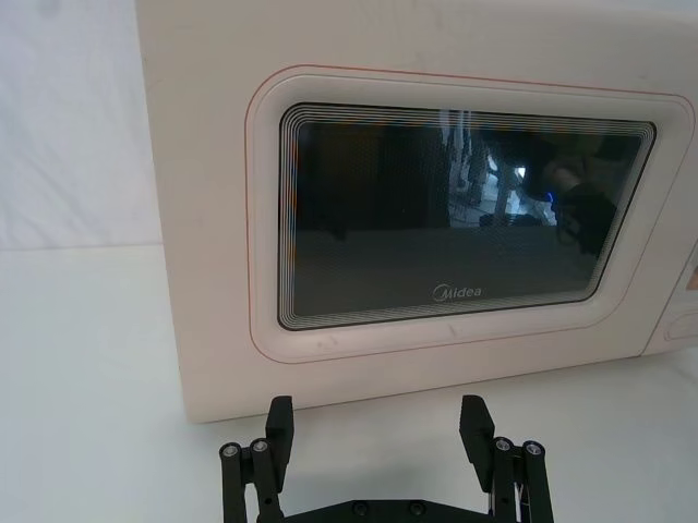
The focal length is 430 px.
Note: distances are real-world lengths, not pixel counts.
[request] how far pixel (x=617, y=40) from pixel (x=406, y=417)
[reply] 244 mm
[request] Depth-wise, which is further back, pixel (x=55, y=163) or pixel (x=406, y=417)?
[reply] Pixel (x=55, y=163)
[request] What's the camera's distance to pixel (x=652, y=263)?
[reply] 301 mm
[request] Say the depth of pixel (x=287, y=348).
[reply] 245 mm
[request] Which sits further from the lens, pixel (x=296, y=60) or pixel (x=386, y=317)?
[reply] Pixel (x=386, y=317)
